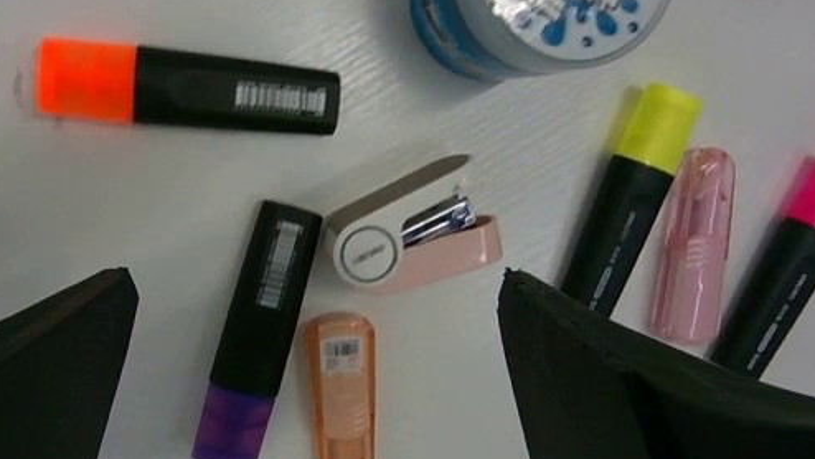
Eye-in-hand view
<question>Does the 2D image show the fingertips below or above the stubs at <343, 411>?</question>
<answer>Above.</answer>
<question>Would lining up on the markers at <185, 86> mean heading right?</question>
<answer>No.</answer>
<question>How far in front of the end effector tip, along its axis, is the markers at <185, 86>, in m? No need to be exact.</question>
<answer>0.09</answer>
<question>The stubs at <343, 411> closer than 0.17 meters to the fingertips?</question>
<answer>Yes.</answer>
